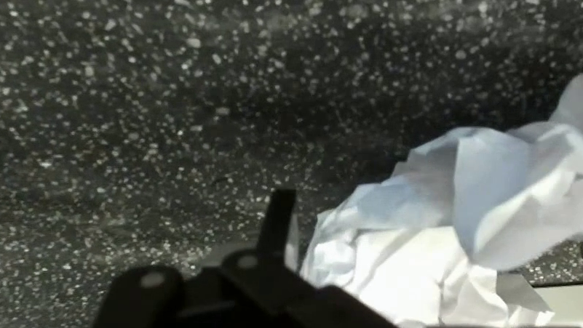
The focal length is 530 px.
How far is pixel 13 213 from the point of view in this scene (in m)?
0.224

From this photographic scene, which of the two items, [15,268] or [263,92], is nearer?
[263,92]

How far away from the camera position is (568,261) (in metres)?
0.230

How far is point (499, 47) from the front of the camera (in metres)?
0.149

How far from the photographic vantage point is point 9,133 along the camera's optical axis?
18.9cm

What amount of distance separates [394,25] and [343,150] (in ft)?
0.175

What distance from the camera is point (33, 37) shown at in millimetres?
158

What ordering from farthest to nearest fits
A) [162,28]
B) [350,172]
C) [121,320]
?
[350,172], [162,28], [121,320]

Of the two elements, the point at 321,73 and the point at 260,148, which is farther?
the point at 260,148

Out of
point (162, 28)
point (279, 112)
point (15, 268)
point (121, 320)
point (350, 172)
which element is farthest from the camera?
point (15, 268)

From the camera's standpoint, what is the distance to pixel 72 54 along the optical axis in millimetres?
162

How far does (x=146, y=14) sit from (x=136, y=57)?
0.016 meters

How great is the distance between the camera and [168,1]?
0.146 metres

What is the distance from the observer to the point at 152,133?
0.606 feet

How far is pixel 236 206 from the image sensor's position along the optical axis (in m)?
0.213

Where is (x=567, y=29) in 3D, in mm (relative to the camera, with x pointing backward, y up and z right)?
(-142, 38, 78)

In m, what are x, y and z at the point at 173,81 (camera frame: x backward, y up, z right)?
(-0.167, 0.026, -0.036)

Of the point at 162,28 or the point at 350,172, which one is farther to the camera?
the point at 350,172

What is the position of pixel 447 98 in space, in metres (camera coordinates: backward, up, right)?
(-0.164, 0.021, 0.049)

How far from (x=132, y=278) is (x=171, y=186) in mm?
101

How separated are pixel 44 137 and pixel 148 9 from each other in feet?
0.228

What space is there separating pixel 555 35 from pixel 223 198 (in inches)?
5.12

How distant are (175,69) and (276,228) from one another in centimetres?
6.3
